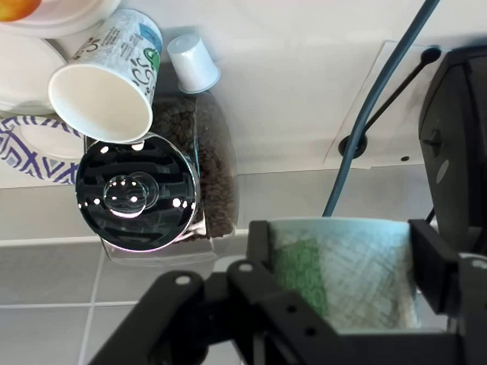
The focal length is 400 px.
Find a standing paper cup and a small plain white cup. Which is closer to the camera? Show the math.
Standing paper cup: pixel (106, 80), depth ≈ 34.2 cm
Small plain white cup: pixel (193, 61), depth ≈ 41.2 cm
Compare the depths: 34.2 < 41.2
Closer to the camera: standing paper cup
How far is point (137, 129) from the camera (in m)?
0.376
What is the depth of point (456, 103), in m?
0.423
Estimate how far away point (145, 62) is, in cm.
36.7
